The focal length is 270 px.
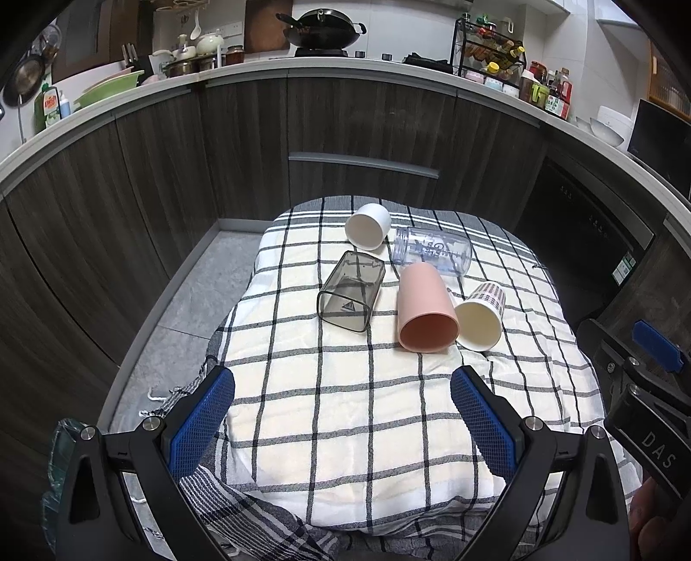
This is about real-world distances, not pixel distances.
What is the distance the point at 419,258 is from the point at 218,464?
0.37 meters

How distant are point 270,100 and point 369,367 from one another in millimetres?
961

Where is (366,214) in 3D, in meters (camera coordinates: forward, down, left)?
(0.404, -0.123, -0.038)

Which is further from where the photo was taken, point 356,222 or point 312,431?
point 356,222

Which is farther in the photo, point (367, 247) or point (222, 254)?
point (222, 254)

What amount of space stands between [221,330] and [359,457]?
8.94 inches

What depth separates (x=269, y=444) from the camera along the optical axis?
8.98 inches

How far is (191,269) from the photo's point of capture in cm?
104.3

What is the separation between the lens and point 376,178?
0.96 meters

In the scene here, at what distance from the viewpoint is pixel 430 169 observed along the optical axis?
900 mm

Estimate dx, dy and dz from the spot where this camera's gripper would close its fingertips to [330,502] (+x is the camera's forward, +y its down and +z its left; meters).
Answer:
(0.062, 0.164, 0.012)

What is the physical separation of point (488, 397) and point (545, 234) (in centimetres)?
99.6

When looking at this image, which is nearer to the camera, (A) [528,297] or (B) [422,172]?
(A) [528,297]

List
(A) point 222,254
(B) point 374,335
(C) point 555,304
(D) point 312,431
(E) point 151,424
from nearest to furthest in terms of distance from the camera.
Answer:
(E) point 151,424
(D) point 312,431
(B) point 374,335
(C) point 555,304
(A) point 222,254

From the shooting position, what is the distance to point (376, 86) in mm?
694

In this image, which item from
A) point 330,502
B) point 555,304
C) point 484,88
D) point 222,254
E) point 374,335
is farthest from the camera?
point 222,254

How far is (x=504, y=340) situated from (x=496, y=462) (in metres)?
0.33

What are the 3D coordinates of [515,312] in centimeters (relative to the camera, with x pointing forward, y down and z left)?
(37.3, 3.3, -28.7)

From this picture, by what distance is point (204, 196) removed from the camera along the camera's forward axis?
1.01 metres

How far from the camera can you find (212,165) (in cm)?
96.9

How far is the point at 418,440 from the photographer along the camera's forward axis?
0.24m

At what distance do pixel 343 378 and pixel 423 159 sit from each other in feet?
2.93

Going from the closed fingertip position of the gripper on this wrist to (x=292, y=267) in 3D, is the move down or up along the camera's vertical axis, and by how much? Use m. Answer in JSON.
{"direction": "up", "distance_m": 0.075}

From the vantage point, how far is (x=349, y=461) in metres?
0.22

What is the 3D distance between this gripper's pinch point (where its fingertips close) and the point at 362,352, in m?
0.19

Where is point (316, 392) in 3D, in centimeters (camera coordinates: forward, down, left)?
(27.3, 10.9, 2.8)

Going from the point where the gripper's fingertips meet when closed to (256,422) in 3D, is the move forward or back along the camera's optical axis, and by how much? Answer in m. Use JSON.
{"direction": "forward", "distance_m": 0.112}
